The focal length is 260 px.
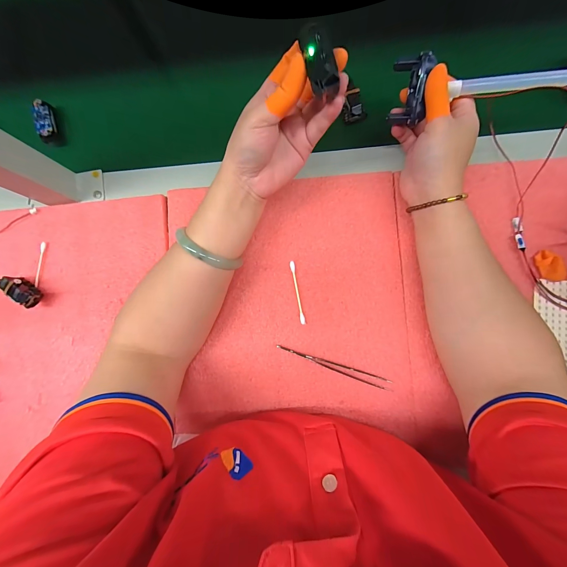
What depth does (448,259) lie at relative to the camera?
24.9cm

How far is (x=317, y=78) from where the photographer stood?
0.184m

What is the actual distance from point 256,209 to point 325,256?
99 mm

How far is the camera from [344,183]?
30.3 cm

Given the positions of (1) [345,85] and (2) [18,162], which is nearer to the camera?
(1) [345,85]

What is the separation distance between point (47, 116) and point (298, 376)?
1.454ft

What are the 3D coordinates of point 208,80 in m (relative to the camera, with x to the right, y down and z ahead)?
(-0.189, -0.511, 0.653)

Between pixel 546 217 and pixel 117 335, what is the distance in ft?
1.538

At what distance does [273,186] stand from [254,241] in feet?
0.261

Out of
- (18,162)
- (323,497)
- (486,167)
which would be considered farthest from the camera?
(486,167)

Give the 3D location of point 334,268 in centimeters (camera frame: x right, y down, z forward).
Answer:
(5.9, -1.7, 30.1)

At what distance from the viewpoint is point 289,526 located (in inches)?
6.83

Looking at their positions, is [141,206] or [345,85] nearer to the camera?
[345,85]

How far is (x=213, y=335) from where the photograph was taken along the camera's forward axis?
30.5cm

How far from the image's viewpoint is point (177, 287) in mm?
249

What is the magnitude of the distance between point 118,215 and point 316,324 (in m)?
0.271

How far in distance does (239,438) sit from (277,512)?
0.220 ft

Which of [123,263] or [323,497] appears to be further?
[123,263]

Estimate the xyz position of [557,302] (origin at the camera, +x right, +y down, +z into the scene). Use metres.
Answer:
(0.299, 0.021, 0.282)

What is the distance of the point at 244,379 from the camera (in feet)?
0.980

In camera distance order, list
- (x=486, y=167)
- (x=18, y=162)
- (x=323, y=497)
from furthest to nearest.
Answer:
(x=486, y=167) > (x=18, y=162) > (x=323, y=497)

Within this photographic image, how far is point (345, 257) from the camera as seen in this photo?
30.1 cm

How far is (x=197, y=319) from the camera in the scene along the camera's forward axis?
26.0 centimetres
